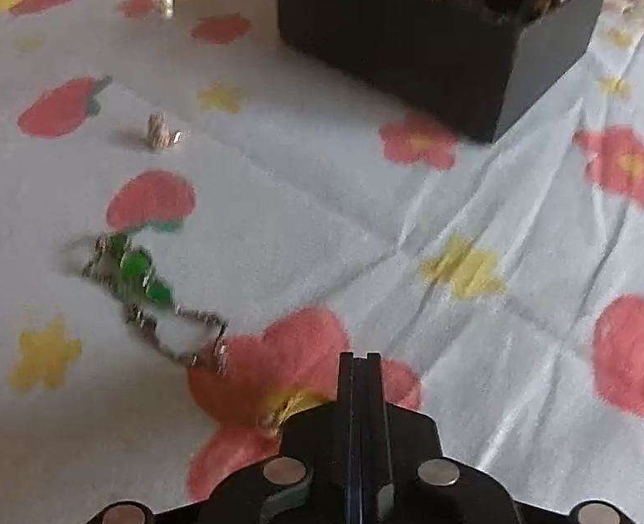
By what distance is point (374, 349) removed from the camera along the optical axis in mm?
147

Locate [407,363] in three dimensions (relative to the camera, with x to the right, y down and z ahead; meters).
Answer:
(0.024, 0.029, 0.144)

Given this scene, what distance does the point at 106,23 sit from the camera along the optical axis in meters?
0.281

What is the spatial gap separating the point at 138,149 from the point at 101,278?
0.217ft

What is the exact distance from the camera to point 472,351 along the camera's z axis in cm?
14.6

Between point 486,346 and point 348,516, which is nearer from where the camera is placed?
point 348,516

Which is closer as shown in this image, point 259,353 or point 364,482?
point 364,482

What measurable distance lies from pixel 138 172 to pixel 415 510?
0.167 metres

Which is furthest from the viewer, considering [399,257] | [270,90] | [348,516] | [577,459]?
[270,90]

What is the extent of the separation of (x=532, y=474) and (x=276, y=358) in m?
0.080

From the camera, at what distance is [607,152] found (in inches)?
7.92

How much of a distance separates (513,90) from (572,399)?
0.118 m

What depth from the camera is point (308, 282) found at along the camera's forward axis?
0.533 feet

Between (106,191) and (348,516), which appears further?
(106,191)

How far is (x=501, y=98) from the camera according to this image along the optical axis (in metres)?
0.179

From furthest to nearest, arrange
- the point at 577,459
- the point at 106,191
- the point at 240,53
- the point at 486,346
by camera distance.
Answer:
the point at 240,53 → the point at 106,191 → the point at 486,346 → the point at 577,459

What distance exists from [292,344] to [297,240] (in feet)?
0.129

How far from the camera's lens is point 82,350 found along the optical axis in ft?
0.484

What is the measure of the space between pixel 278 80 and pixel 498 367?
0.164m

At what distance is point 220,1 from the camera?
29.0cm

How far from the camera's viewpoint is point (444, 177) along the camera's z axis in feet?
0.625

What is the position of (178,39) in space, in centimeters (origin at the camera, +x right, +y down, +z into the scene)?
(-8.3, -12.4, 26.1)

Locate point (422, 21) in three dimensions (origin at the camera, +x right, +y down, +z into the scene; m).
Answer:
(0.038, -0.093, 0.180)
